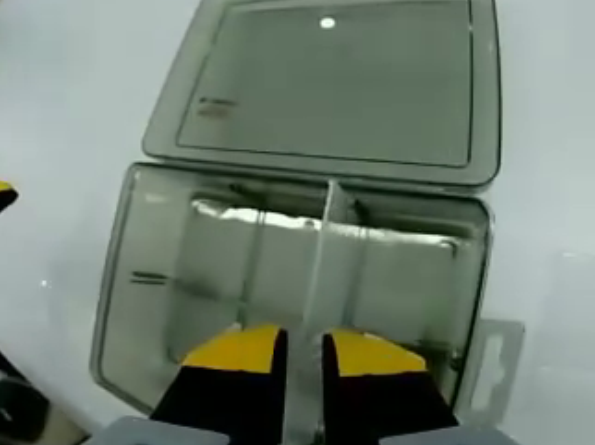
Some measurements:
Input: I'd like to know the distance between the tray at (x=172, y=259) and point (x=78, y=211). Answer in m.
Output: 0.108 m.
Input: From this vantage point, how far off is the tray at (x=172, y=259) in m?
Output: 0.211 m.
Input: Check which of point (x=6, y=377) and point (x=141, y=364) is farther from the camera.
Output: Point (x=6, y=377).
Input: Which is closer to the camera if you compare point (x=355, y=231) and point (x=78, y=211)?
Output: Point (x=355, y=231).
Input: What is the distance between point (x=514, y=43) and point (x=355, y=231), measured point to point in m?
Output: 0.124 m.
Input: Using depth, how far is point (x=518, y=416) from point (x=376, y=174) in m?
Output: 0.126 m.
